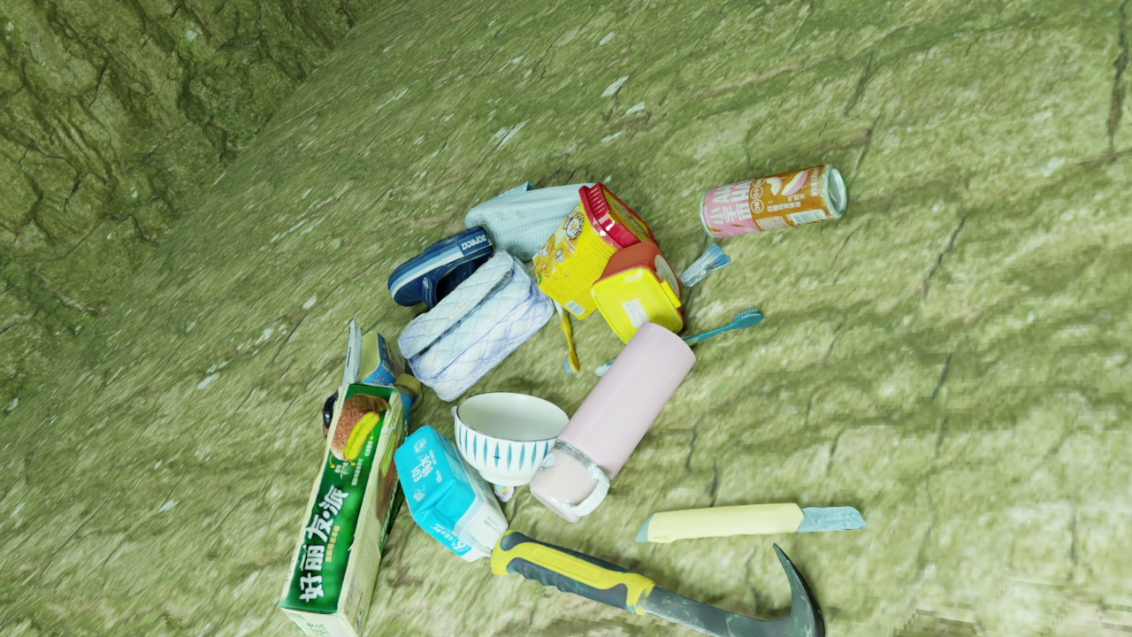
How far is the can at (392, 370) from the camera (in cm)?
106.7
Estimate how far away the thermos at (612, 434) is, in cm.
76.2
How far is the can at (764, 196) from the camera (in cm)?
86.2
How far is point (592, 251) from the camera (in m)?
0.897
